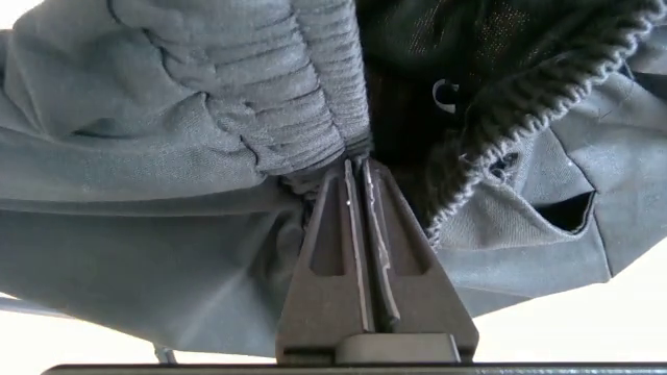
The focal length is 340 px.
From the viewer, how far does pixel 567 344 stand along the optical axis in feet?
3.481
